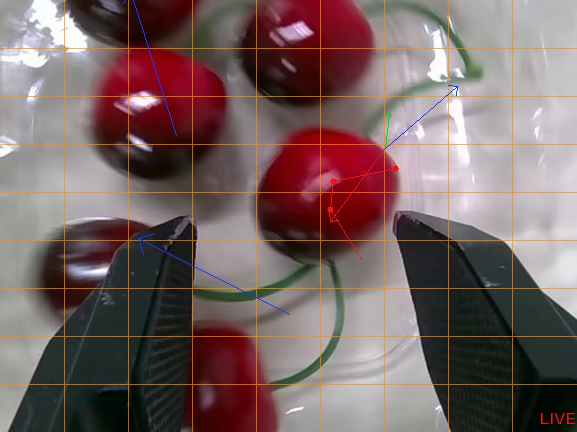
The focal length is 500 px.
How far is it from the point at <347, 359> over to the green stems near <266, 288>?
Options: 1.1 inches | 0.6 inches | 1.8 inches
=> 1.1 inches
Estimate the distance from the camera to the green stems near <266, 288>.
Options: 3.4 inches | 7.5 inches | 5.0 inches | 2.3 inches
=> 5.0 inches
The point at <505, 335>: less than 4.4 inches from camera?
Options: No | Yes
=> Yes
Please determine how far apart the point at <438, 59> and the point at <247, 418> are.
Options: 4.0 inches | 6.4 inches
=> 4.0 inches
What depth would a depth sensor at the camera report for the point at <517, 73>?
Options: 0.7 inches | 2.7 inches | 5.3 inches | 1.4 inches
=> 5.3 inches
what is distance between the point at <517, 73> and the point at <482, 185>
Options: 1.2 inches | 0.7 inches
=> 1.2 inches
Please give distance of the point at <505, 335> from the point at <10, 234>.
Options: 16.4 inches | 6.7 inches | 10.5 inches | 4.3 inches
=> 4.3 inches
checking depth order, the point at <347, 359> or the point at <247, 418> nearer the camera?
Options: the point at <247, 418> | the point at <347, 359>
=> the point at <247, 418>
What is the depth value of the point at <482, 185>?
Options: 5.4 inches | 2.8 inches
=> 5.4 inches
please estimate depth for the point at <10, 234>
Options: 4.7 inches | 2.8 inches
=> 4.7 inches
